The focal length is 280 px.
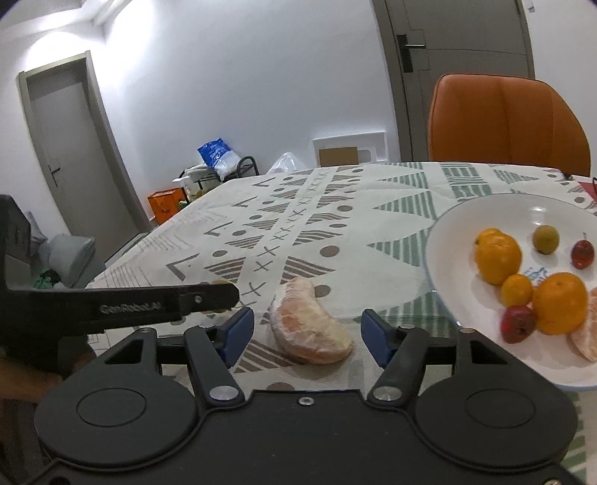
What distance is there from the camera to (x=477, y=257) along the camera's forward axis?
7.23 inches

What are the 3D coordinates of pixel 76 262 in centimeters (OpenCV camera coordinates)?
(-122.2, 8.4, 110.5)

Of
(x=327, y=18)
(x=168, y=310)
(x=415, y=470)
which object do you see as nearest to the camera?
(x=415, y=470)

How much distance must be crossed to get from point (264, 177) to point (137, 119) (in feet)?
7.507

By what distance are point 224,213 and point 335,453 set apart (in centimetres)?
42.1

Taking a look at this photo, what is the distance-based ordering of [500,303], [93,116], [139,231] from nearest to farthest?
1. [500,303]
2. [93,116]
3. [139,231]

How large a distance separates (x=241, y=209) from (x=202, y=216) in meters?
0.080

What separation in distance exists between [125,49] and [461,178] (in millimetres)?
2750

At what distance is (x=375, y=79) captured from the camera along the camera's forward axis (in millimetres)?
1336

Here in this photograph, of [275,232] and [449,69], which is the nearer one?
[275,232]

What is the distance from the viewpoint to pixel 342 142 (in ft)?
5.227

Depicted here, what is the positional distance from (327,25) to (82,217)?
2404mm

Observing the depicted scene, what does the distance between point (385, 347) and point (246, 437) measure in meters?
0.064

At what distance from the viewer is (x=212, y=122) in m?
1.818

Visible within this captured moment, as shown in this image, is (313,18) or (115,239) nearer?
(313,18)

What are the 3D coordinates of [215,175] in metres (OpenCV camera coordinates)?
(-0.664, -0.516, 1.914)

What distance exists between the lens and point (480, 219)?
214 millimetres

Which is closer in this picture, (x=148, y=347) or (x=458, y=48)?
(x=148, y=347)

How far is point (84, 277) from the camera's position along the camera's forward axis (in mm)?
1214

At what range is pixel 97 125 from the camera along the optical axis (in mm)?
1834

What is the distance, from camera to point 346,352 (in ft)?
0.548

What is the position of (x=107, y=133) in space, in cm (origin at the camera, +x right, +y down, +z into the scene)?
(-180.4, -102.4, 189.6)

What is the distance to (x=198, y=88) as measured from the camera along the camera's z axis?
5.514 feet
